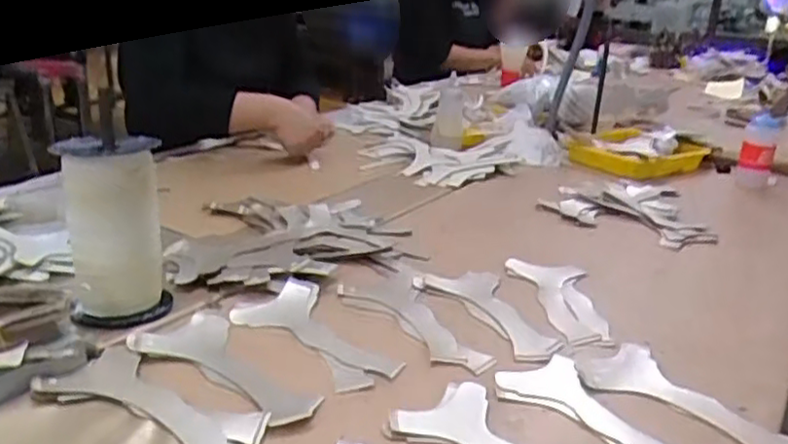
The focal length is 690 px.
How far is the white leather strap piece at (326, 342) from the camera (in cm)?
68.3
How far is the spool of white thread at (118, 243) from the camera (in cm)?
67.0
